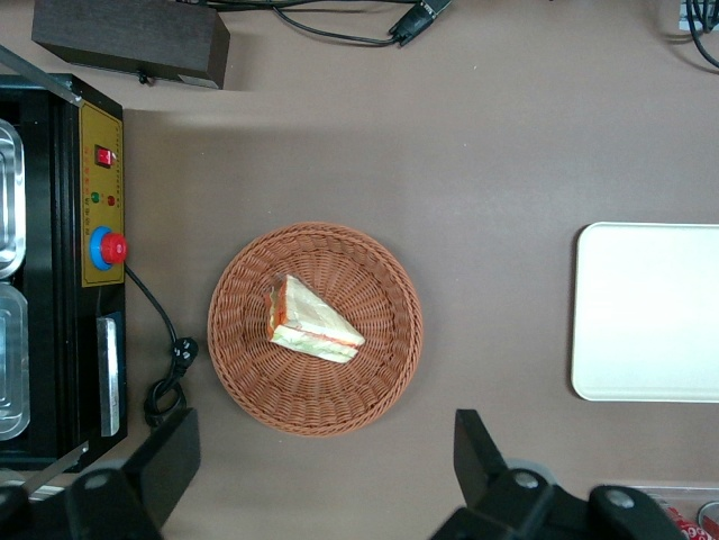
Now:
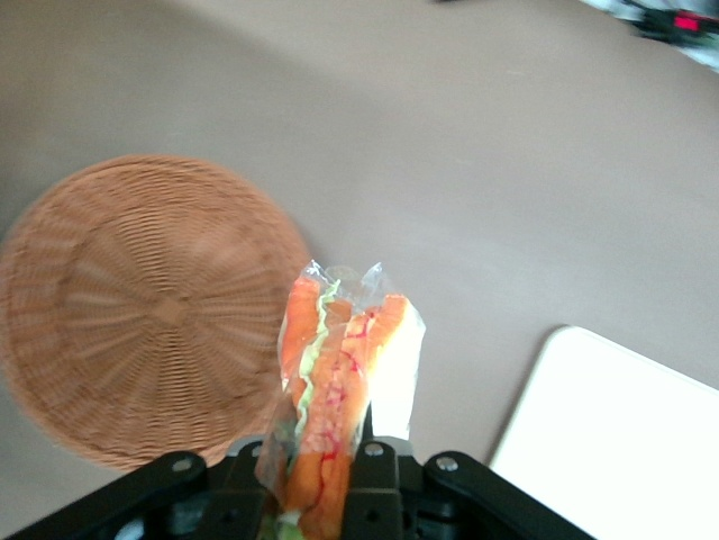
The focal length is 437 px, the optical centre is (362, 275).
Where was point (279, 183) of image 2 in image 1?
[349, 214]
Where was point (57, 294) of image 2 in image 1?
[244, 344]
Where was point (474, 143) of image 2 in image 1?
[467, 128]
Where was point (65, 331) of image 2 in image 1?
[258, 365]
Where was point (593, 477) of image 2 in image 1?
[654, 323]
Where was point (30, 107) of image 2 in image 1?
[179, 235]
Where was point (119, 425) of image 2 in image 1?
[317, 410]
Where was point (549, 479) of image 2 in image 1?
[621, 337]
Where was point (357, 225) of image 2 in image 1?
[412, 219]
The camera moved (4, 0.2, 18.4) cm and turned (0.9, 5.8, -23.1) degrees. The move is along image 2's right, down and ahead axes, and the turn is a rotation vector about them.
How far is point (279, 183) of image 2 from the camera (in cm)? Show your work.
Match in image 1: (349, 214)
Lens distortion: small
Corrected for the turn = (349, 214) rotated by (-0.9, -5.8, 23.1) degrees = (330, 211)
Parallax in x = 330 - 279 = 51 px
Pixels from centre = 330 - 362 = -32 px
Depth = (focal length × move right - pixels from centre × move ahead) / parallax = (437 × 4 - (-32) × 18.4) / 51 = (1748 - (-588.8)) / 51 = 2336.8 / 51 = 45.8 cm
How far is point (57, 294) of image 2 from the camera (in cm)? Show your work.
Match in image 1: (244, 344)
Lens distortion: small
Corrected for the turn = (244, 344) rotated by (-0.9, -5.8, 23.1) degrees = (176, 291)
Parallax in x = 176 - 57 = 119 px
Pixels from centre = 176 - 362 = -186 px
Depth = (focal length × move right - pixels from centre × move ahead) / parallax = (437 × 4 - (-186) × 18.4) / 119 = (1748 - (-3422.4)) / 119 = 5170.4 / 119 = 43.4 cm
